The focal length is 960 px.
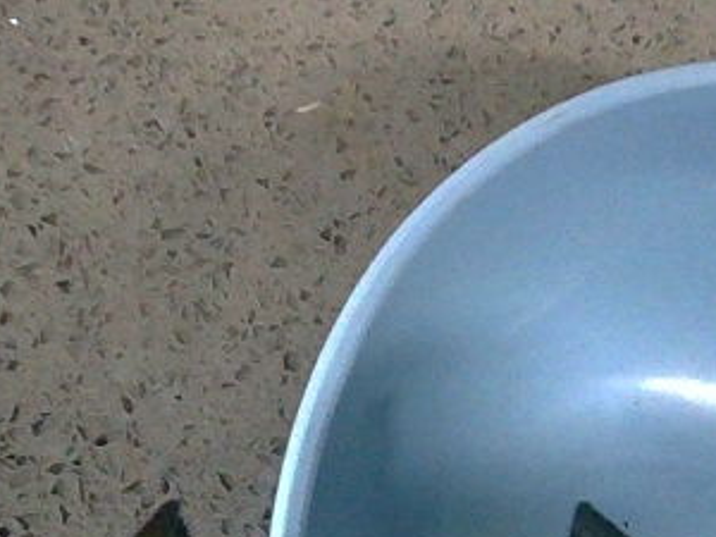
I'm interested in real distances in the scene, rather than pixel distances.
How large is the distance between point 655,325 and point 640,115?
0.133 ft

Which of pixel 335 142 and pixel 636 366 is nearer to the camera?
pixel 636 366

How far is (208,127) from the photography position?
0.542ft

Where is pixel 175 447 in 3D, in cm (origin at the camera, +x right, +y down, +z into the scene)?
(-2.8, 2.7, 14.1)

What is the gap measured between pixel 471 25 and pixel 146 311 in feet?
0.273

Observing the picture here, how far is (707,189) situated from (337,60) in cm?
7.6

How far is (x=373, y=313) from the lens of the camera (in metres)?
0.093

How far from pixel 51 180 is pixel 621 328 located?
0.304 ft

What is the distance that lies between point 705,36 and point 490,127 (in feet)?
0.166

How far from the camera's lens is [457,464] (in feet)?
0.436

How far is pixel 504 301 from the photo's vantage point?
0.397ft

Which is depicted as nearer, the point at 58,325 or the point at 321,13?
the point at 58,325

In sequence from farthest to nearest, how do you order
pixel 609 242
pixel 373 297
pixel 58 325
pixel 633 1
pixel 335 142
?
pixel 633 1
pixel 335 142
pixel 58 325
pixel 609 242
pixel 373 297

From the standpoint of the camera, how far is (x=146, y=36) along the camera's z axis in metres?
0.171

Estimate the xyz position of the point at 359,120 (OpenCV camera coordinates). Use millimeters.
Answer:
(0, -26, 171)

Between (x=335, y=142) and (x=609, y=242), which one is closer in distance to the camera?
(x=609, y=242)

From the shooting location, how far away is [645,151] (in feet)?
0.374

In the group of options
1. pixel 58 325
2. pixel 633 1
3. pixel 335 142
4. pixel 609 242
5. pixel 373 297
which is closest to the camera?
pixel 373 297

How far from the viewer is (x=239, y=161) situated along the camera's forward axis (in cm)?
16.4

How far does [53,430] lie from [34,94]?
60 mm

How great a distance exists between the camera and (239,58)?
0.565 ft

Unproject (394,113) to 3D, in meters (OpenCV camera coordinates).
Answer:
(0.006, -0.027, 0.173)

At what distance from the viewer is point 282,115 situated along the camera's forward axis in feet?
0.554
